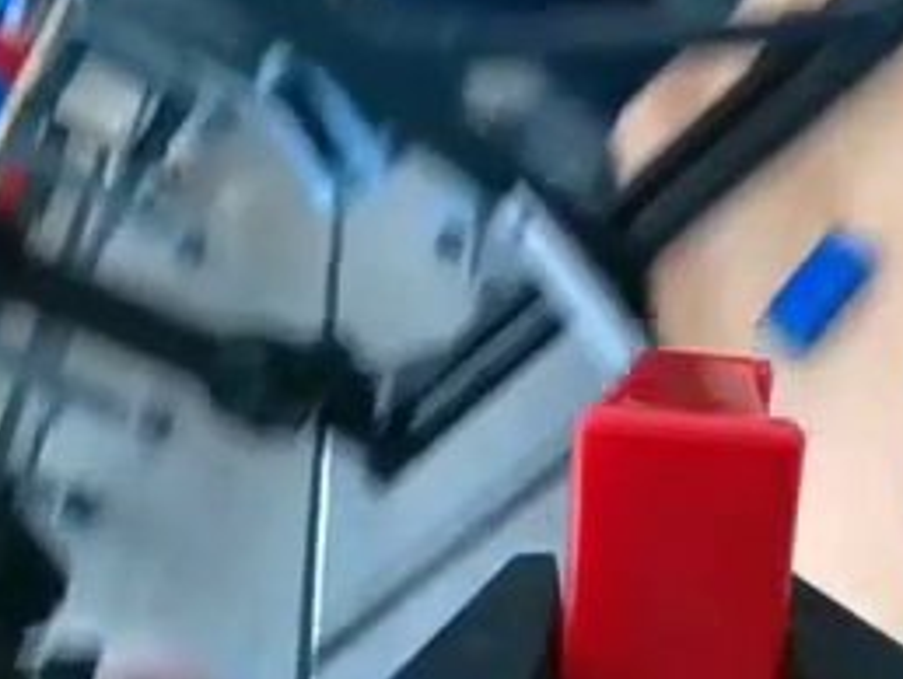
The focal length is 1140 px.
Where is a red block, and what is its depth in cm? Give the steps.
Pixel: (691, 463)
Edges: (570, 602), (786, 620)
Span in the image = sqrt((786 - 570)^2 + (620 - 602)^2) = 217 px
Real span ≈ 1.6 cm
Depth = focal length * real span / span in the image = 1140 * 1.6 / 217 = 8.4 cm
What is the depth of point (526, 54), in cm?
67.6
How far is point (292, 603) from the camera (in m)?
2.88
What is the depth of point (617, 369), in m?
0.73
